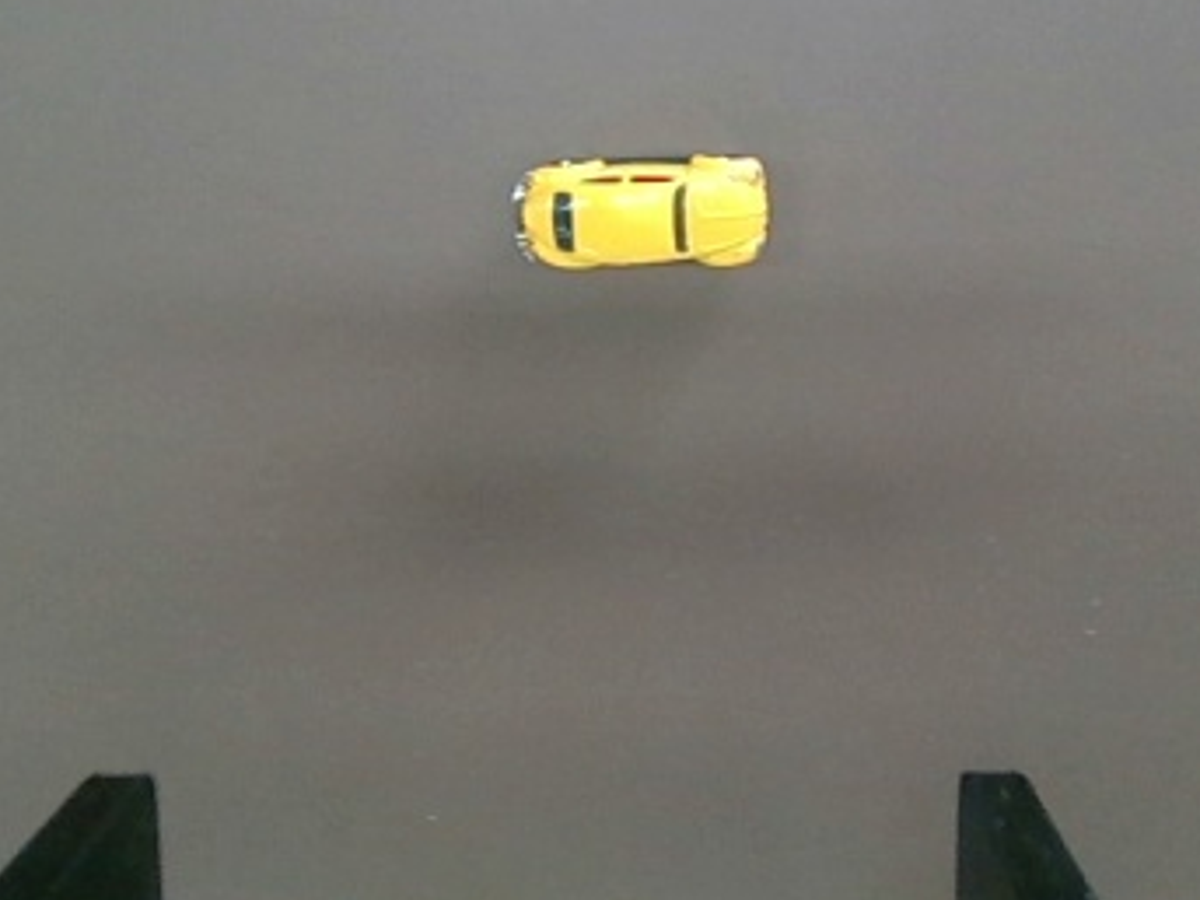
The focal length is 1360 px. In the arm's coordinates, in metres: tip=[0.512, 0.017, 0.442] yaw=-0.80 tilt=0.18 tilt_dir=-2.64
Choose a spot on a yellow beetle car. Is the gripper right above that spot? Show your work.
Yellow beetle car: at (631, 211)
Spot straight below the gripper: (671, 166)
Error right in the picture ≈ -0.016 m
Error up in the picture ≈ -0.016 m
Picture right, in the arm's axes = (cos(yaw), sin(yaw)) = (cos(-0.80), sin(-0.80)) = (0.697, -0.717)
Picture up, in the arm's axes = (-sin(yaw), cos(yaw)) = (0.717, 0.697)
Move = error right * picture right + error up * picture up = -0.016 * (0.697, -0.717) + (-0.016) * (0.717, 0.697) = (-0.023, 0.000) m
New position = tip + move = (0.512, 0.017) + (-0.023, 0.000) = (0.489, 0.017) m
Length of the move = sqrt((-0.023)^2 + 0.000^2) = 0.023 m
Lined up (within 0.02 m)? 0.023 >= 0.02, so no
